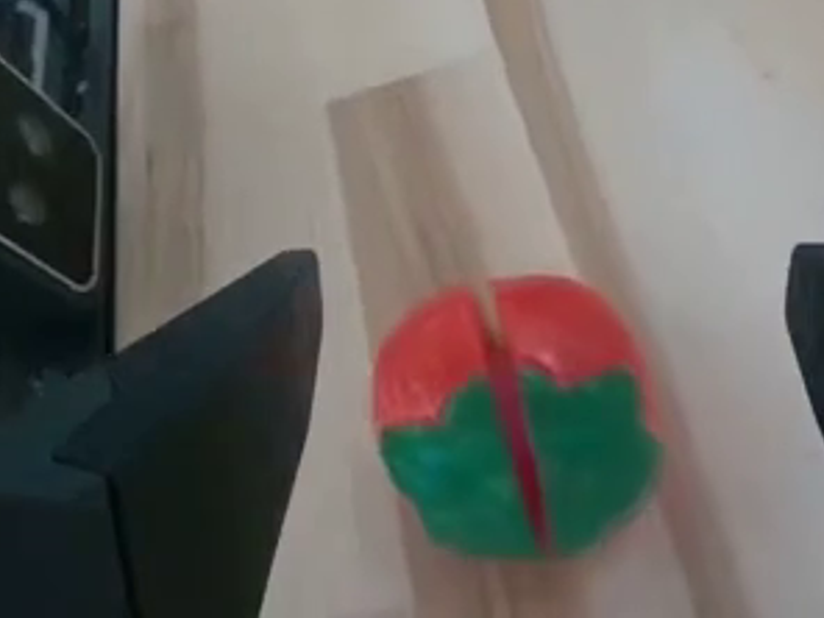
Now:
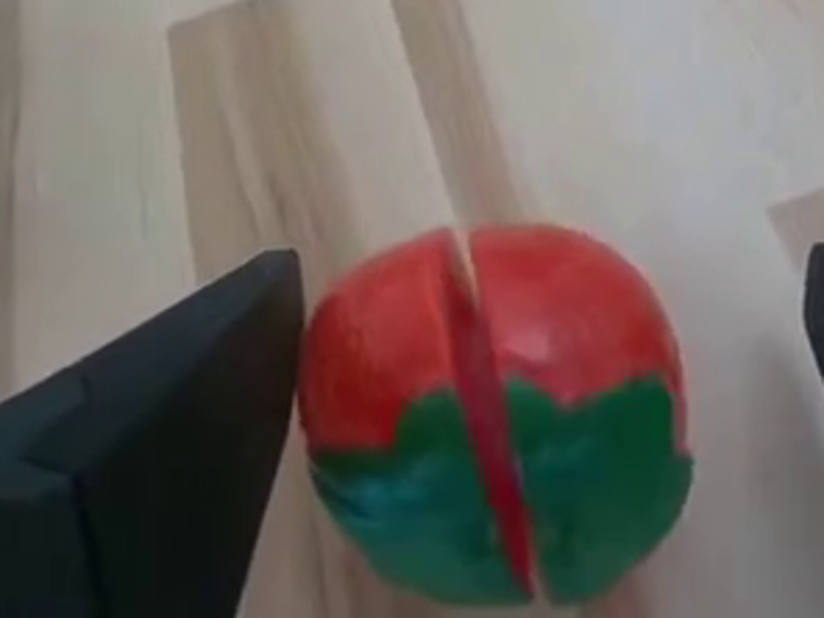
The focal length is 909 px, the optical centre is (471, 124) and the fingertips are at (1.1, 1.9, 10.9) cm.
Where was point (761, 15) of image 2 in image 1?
[807, 104]
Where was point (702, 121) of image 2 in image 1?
[762, 187]
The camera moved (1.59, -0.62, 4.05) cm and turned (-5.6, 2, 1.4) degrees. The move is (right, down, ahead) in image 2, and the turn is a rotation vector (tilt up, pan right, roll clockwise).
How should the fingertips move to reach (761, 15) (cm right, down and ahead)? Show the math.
Same point in image 1: (807, 104)
Lens distortion: small, but the point shifts too little to triangulate reliably
Depth ≈ 14.9 cm
Right of the camera = (x − centre x) × depth ÷ focal length = (761 − 471) × 14.9 ÷ 909 = 4.8 cm
Down from the camera = (y − centre y) × depth ÷ focal length = (15 − 124) × 14.9 ÷ 909 = -1.8 cm
From the fingertips = (right, down, depth) − fingertips = (4.8, -1.8, 14.9) − (1.1, 1.9, 10.9) = (3.7, -3.7, 4.0) cm
Between the fingers? no
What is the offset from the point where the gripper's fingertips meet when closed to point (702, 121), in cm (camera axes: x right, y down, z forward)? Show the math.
Same point in image 1: (762, 187)
Lens distortion: small
Without the rotation = (762, 187) rotated by (5.6, -2, -1.4) degrees = (727, 91)
Disparity in y = 91 − 121 = -30 px
Pixels from centre = 91 − 124 = -33 px
Depth = (focal length × move down − pixels from centre × move ahead) ÷ disparity = (909 × (-0.62) − (-33) × 4.05) ÷ (-30) = (-563.58 − (-133.65)) ÷ (-30) = -429.93 ÷ (-30) = 14.3 cm
Right of the camera = (x − centre x) × depth ÷ focal length = (702 − 471) × 14.3 ÷ 909 = 3.6 cm
Down from the camera = (y − centre y) × depth ÷ focal length = (121 − 124) × 14.3 ÷ 909 = 0.0 cm
From the fingertips = (right, down, depth) − fingertips = (3.6, 0.0, 14.3) − (1.1, 1.9, 10.9) = (2.5, -1.9, 3.4) cm
Between the fingers? no
